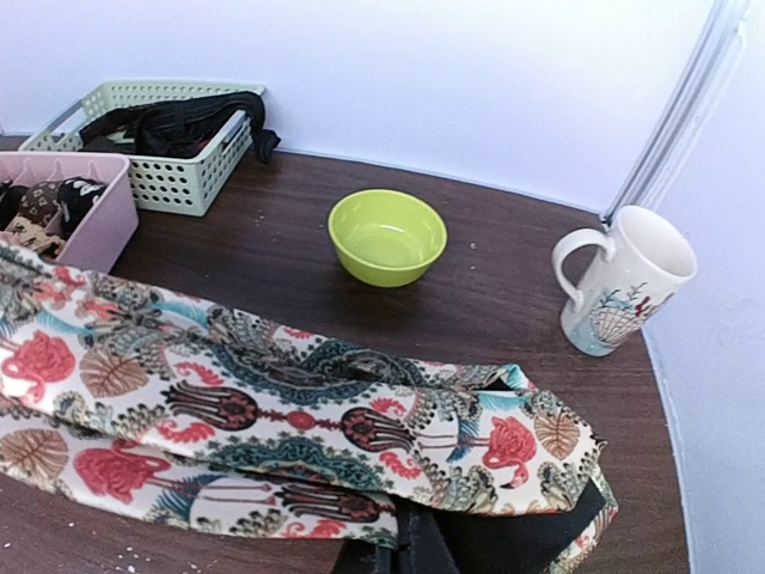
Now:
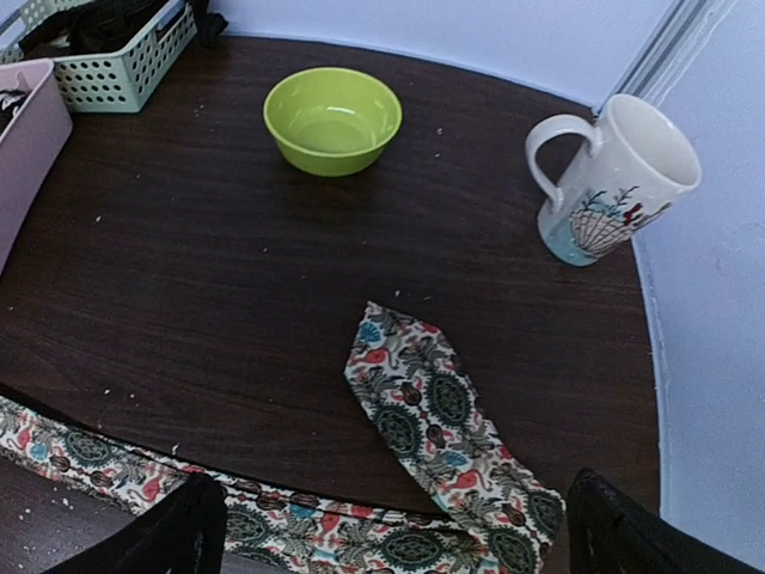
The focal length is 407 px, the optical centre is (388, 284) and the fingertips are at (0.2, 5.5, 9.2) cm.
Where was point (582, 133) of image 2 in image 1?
[599, 243]
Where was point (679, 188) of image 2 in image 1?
[679, 279]
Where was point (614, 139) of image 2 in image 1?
[625, 245]
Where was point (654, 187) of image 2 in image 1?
[659, 281]
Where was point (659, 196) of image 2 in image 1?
[663, 288]
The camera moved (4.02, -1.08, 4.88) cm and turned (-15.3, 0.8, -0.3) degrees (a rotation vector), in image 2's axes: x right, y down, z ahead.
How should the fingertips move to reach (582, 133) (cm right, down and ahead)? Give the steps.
Match in image 1: (599, 243)
Lens distortion: large, but it mostly cancels out here
Corrected for the turn = (599, 243) rotated by (15.3, -0.8, 0.3) degrees = (606, 129)
Shift in x = 606 - 582 = 24 px
Pixels from centre = 606 - 388 = 218 px
Depth = (focal length * move right - pixels from centre * move ahead) / shift = (407 * 4.02 - 218 * 4.88) / 24 = (1636.14 - 1063.84) / 24 = 572.3 / 24 = 23.8 cm
Right of the camera: about 13.0 cm
Down from the camera: about -10.1 cm
Offset = (right, down, depth) - fingertips = (13.0, -10.1, 23.8) - (0.2, 5.5, 9.2) = (12.8, -15.6, 14.6) cm
If I closed now, would that point be between the fingertips? no
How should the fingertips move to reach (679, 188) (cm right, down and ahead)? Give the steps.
Match in image 1: (679, 279)
Lens distortion: too large to triangulate
Estimated depth: about 22.4 cm
Right of the camera: about 20.0 cm
Down from the camera: about -6.6 cm
Offset = (right, down, depth) - fingertips = (20.0, -6.6, 22.4) - (0.2, 5.5, 9.2) = (19.8, -12.1, 13.2) cm
If I closed now, would that point be between the fingertips? no
